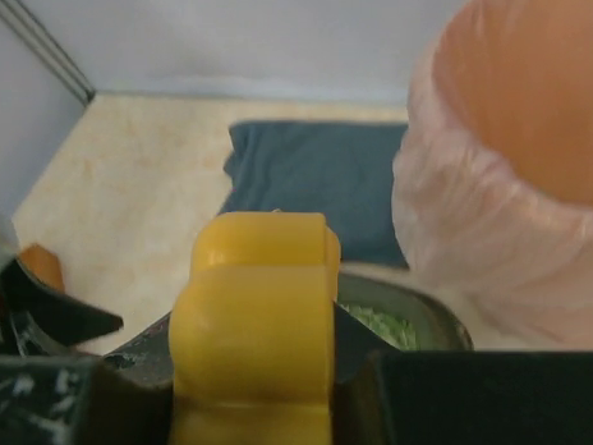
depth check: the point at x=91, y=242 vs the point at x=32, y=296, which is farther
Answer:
The point at x=91, y=242 is further.
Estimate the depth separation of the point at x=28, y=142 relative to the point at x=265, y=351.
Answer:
By about 811 millimetres.
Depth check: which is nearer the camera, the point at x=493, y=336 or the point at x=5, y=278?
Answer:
the point at x=5, y=278
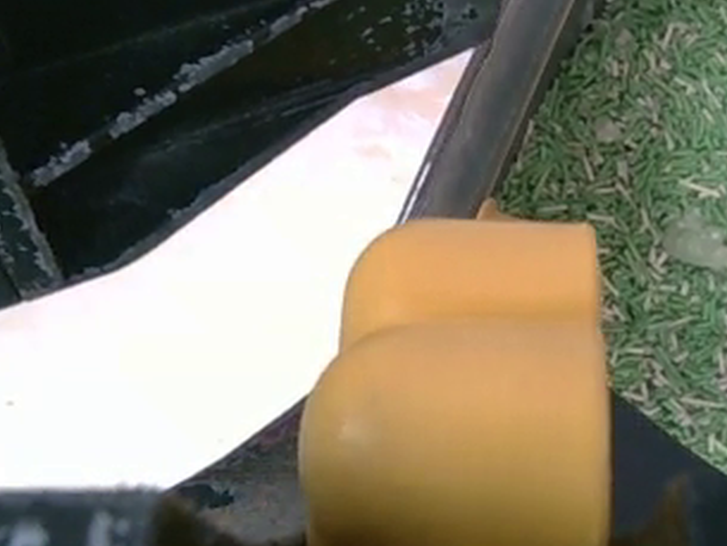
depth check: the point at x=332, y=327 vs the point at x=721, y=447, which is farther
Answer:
The point at x=332, y=327 is further.
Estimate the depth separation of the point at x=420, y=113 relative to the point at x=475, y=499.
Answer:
By about 256 millimetres.
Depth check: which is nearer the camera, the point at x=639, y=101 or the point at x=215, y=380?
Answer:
the point at x=639, y=101
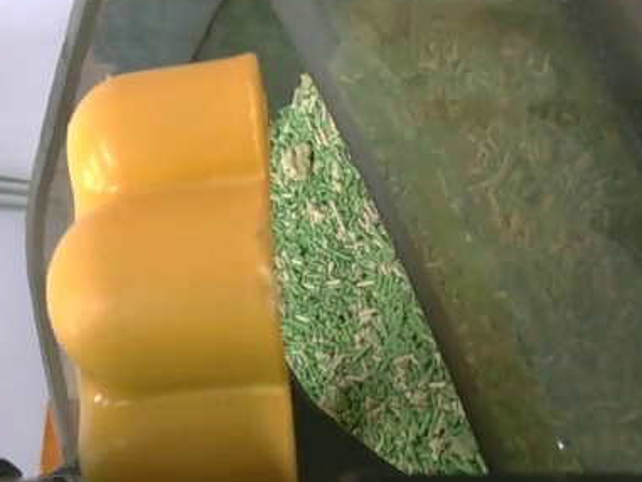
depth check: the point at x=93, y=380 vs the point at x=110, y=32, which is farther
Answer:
The point at x=110, y=32 is further.
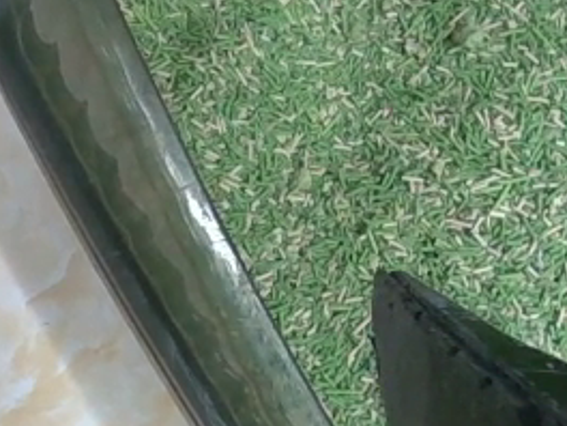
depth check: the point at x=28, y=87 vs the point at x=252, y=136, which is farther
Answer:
The point at x=252, y=136 is further.
